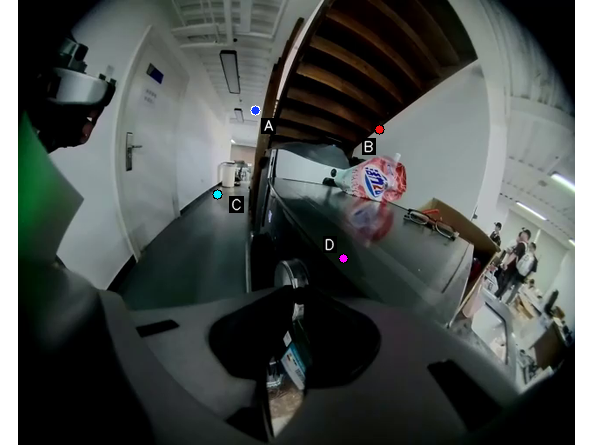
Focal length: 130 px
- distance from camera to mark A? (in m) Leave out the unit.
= 3.09
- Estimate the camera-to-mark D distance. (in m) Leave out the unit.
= 0.11
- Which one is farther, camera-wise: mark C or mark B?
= mark C
